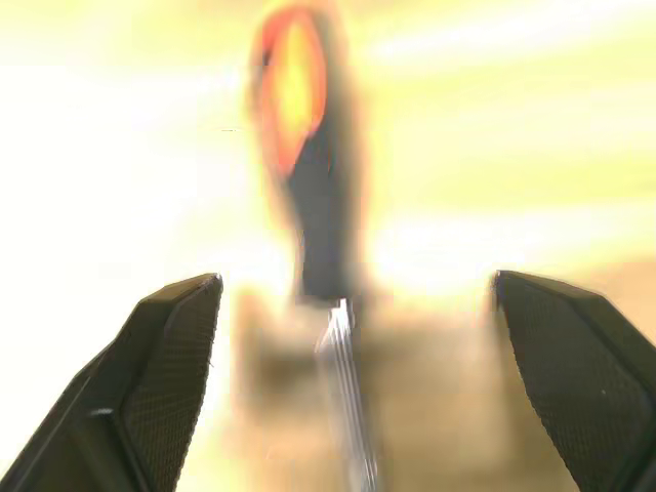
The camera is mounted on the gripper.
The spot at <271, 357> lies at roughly 11.3 cm from the camera.
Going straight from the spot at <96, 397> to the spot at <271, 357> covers 5.8 cm.
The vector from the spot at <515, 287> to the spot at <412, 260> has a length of 2.7 cm.
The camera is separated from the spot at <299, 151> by 11.3 cm.
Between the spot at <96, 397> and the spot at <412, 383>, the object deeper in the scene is the spot at <412, 383>.
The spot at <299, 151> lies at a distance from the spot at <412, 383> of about 7.0 cm.
